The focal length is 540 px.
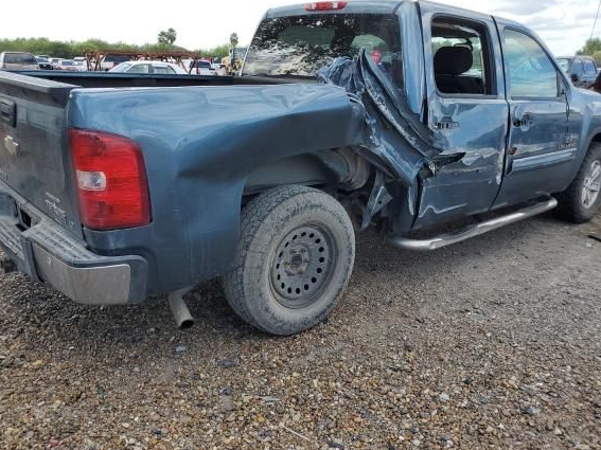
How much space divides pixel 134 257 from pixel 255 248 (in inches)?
26.2

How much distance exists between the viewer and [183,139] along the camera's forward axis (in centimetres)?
231

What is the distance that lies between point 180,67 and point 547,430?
22.9m

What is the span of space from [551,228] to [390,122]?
120 inches

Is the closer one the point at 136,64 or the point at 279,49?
the point at 279,49

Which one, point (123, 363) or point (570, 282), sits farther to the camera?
point (570, 282)

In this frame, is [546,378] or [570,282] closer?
[546,378]

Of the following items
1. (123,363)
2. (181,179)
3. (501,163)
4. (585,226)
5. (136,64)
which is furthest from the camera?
(136,64)

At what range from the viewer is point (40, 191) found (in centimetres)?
268

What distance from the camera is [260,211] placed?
9.16 ft

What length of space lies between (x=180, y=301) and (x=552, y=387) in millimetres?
1919

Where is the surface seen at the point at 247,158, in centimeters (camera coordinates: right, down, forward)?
(-25, -31, 255)

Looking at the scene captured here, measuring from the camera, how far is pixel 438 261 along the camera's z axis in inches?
173

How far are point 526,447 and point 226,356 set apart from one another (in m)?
1.50

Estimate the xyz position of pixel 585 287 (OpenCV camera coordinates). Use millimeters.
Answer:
(2087, 457, 3959)

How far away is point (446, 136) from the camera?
3.47 m

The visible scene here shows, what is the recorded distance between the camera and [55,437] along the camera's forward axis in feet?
7.38

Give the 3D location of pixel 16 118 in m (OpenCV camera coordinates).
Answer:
(-1.41, -0.53, 2.68)

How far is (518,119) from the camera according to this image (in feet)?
13.2

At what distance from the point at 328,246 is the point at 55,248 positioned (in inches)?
57.9

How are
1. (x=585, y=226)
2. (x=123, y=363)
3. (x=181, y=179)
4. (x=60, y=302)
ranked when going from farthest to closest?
(x=585, y=226)
(x=60, y=302)
(x=123, y=363)
(x=181, y=179)

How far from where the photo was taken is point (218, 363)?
2.83 meters

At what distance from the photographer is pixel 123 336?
304cm
